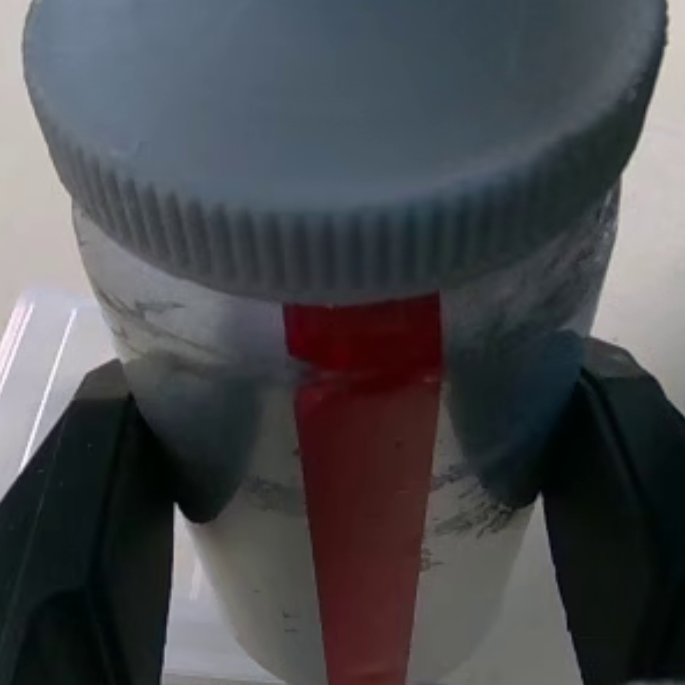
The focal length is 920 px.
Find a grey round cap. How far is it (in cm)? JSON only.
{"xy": [339, 70], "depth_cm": 6.5}
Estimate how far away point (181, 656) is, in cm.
22.2
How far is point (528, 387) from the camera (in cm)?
8.4
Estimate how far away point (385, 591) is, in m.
0.104
